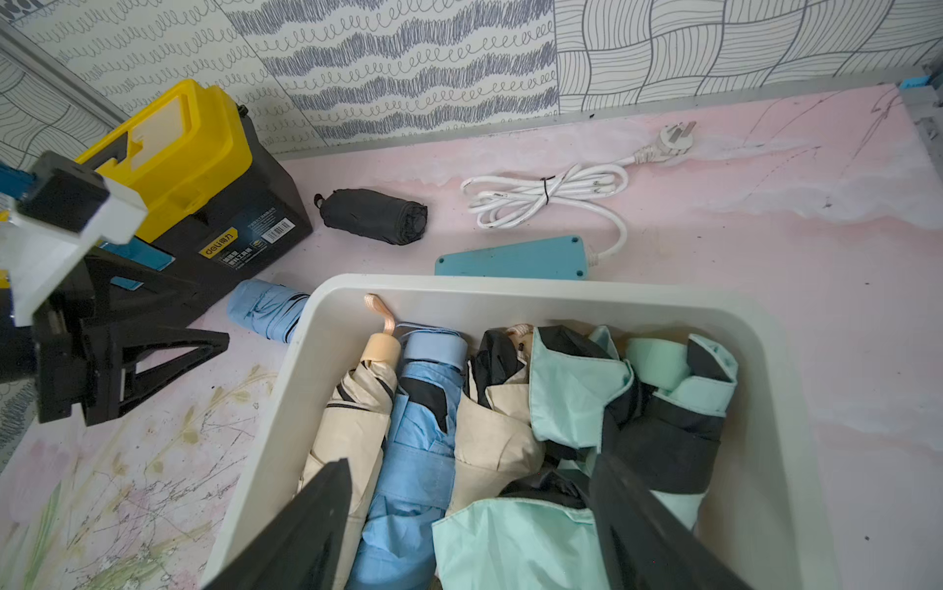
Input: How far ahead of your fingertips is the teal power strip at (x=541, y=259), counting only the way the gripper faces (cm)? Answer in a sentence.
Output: The fingertips would draw even with the teal power strip after a forward move of 25.2 cm.
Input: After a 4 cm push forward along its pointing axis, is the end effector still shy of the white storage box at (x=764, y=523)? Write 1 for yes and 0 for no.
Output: 0
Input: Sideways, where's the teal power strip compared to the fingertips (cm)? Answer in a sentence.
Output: The left/right displacement of the teal power strip relative to the tool tip is 7.4 cm to the right.
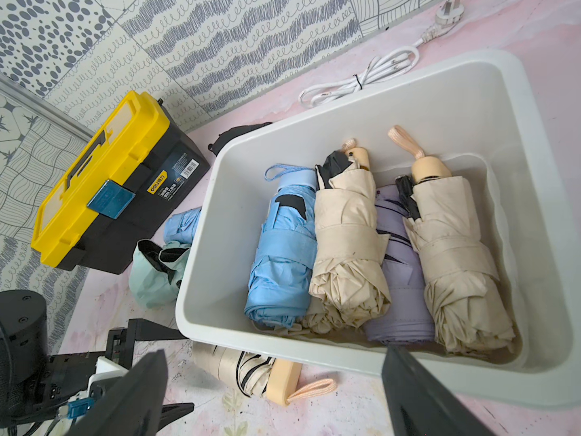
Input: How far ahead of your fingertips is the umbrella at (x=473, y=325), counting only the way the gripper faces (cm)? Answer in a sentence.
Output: The fingertips would draw even with the umbrella at (x=473, y=325) after a forward move of 8.1 cm.
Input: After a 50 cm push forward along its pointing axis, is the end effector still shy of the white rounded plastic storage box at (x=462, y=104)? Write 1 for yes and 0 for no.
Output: 0
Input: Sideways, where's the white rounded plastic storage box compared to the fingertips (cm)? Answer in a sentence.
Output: The left/right displacement of the white rounded plastic storage box relative to the tool tip is 16.0 cm to the right.
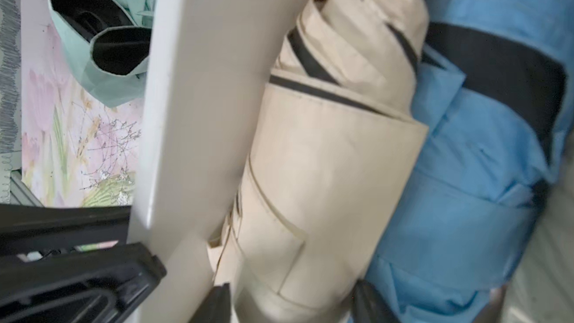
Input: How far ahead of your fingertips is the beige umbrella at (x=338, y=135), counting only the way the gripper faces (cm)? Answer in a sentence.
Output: The fingertips would draw even with the beige umbrella at (x=338, y=135) after a forward move of 1.0 cm.
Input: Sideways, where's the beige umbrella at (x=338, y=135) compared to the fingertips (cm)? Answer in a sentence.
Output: The left/right displacement of the beige umbrella at (x=338, y=135) relative to the tool tip is 1.3 cm to the right.
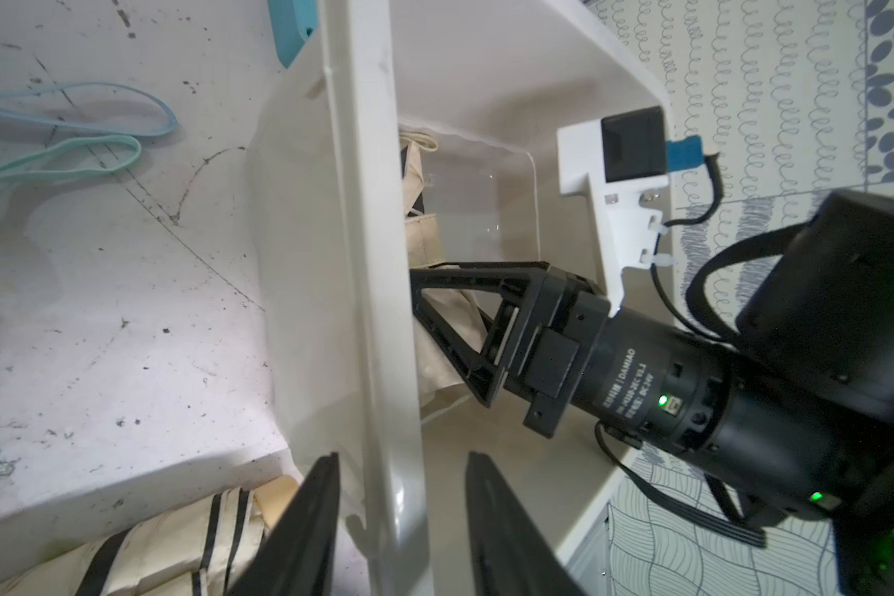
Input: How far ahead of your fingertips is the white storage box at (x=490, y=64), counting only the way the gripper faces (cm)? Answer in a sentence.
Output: The fingertips would draw even with the white storage box after a forward move of 13.3 cm.
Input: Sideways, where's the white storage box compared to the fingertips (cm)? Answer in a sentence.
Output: The left/right displacement of the white storage box relative to the tool tip is 4.3 cm to the right.
